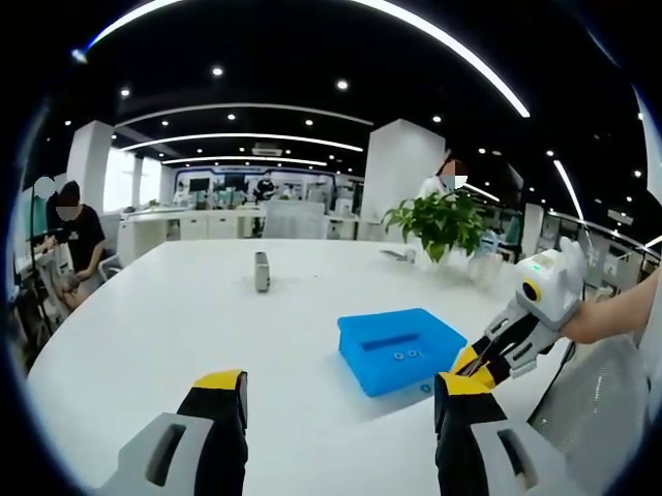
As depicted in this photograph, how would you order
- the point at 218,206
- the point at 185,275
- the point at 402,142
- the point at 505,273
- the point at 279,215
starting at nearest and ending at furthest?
the point at 185,275, the point at 505,273, the point at 279,215, the point at 402,142, the point at 218,206

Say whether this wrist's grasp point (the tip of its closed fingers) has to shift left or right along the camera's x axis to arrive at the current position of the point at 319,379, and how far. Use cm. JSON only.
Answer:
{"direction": "left", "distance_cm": 3.3}

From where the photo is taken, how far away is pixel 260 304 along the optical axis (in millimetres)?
433

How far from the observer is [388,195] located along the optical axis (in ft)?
10.038

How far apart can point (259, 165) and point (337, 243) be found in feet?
15.081

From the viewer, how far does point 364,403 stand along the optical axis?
22.5 centimetres

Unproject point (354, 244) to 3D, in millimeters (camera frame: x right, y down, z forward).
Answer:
(67, -131, 1175)

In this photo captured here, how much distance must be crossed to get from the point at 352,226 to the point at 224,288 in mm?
3636

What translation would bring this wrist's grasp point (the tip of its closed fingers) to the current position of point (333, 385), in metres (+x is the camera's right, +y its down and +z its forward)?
(-0.014, 0.092, 0.135)

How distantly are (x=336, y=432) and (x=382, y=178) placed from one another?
350.9 cm

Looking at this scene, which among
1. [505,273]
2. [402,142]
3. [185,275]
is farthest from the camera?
[402,142]

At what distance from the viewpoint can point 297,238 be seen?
169.4 centimetres

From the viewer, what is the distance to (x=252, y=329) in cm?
34.4

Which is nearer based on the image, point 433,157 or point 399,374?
point 399,374

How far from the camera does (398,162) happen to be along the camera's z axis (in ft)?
9.362

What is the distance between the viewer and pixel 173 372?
0.666ft

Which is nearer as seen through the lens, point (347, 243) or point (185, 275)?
point (185, 275)

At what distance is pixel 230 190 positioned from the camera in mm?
4543

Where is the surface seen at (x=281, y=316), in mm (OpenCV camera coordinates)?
(-115, 92, 398)

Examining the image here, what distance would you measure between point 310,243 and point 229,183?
4.748m

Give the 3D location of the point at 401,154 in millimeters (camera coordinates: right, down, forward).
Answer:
(890, -1699, 2833)

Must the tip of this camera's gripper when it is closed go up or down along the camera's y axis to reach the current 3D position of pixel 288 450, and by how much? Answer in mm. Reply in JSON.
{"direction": "down", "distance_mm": 118}

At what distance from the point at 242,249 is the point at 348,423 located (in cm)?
80.9

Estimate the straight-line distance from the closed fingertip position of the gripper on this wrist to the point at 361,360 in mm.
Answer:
137

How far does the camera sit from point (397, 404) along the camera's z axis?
22.4 centimetres

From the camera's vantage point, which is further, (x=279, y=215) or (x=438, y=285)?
(x=279, y=215)

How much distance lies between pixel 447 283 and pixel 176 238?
3.341 metres
